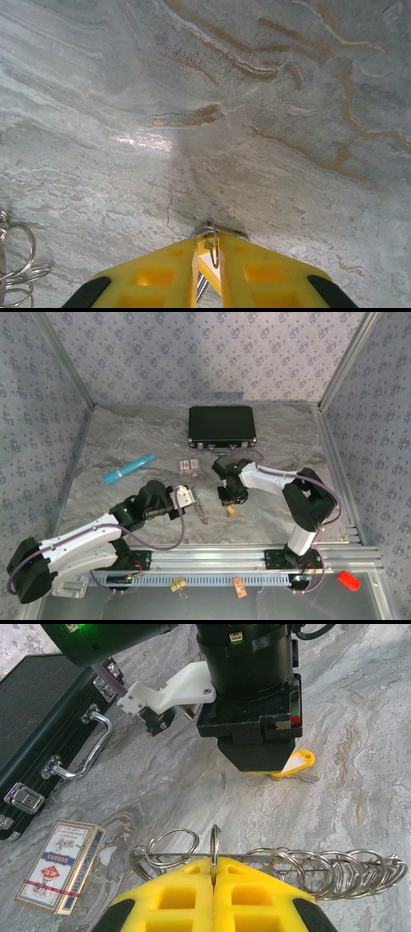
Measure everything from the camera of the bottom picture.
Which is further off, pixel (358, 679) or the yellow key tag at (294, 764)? Pixel (358, 679).
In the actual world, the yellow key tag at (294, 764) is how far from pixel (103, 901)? Around 23.0 centimetres.
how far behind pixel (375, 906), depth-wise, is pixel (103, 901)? Around 6.0 centimetres.
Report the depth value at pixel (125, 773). Around 32.2 centimetres.
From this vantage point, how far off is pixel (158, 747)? Around 32.9 centimetres.
